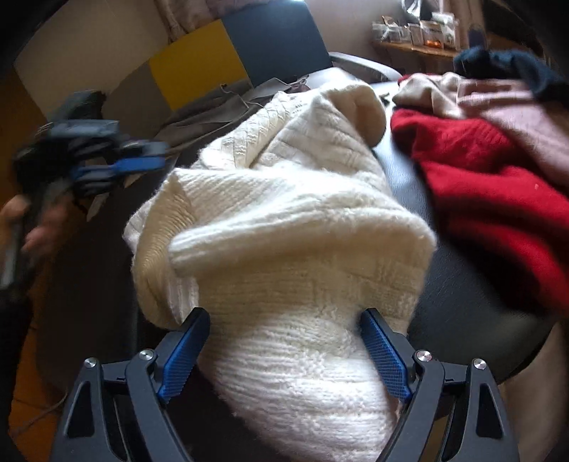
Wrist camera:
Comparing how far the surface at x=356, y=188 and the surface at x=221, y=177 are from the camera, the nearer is the surface at x=356, y=188.
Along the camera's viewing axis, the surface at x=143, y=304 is 17.6 cm out.
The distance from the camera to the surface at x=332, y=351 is 9.8 cm.
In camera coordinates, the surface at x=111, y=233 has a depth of 39.6 cm.
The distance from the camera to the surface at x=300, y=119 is 22.1 cm.
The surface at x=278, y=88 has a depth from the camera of 64.0 cm.
